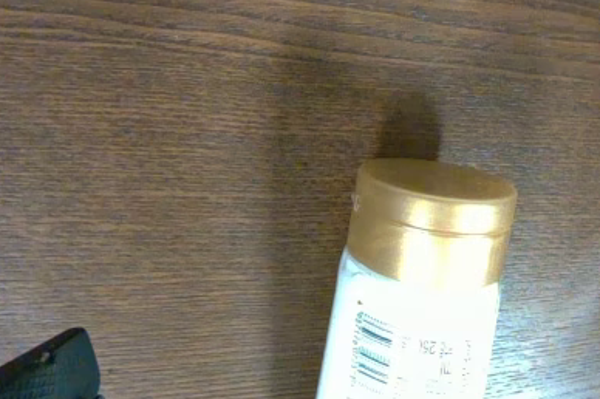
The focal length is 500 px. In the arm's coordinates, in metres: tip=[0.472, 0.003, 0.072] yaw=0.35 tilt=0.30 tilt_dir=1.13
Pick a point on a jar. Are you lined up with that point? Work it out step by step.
Jar: at (404, 371)
Spot straight below the gripper: (299, 218)
Offset right in the picture ~ 0.025 m
Offset up in the picture ~ -0.034 m
Picture right, in the arm's axes = (cos(yaw), sin(yaw)) = (cos(0.35), sin(0.35)) = (0.939, 0.343)
Picture up, in the arm's axes = (-sin(yaw), cos(yaw)) = (-0.343, 0.939)
Move = offset right * picture right + offset up * picture up = 0.025 * (0.939, 0.343) + (-0.034) * (-0.343, 0.939) = (0.035, -0.023) m
New position = tip + move = (0.472, 0.003) + (0.035, -0.023) = (0.507, -0.020) m
Length of the move = sqrt(0.035**2 + (-0.023)**2) = 0.042 m
Lined up (within 0.02 m)? 0.042 >= 0.02, so no
